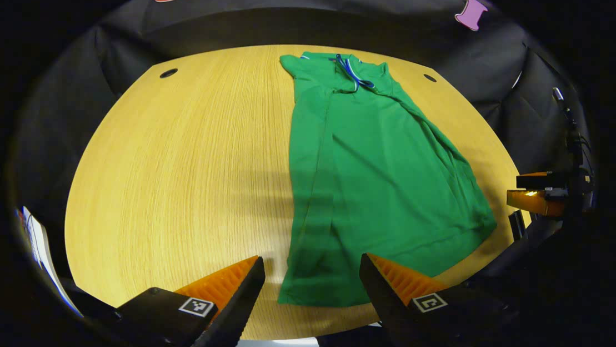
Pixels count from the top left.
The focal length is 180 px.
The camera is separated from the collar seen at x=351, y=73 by 281 mm.
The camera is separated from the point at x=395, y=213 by 169 mm.
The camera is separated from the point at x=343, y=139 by 210 mm.
